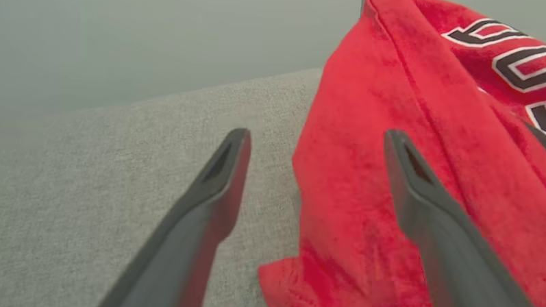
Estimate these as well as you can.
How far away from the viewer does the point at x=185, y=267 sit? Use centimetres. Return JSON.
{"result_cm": 7.0}

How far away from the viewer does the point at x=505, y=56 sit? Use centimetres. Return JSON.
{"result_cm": 15.9}

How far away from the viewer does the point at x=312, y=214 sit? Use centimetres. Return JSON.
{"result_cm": 14.8}

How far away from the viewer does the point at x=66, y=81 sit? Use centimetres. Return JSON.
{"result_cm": 55.3}

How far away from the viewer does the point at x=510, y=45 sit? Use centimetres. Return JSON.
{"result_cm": 16.0}

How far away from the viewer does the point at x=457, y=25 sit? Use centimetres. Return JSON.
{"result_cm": 17.8}

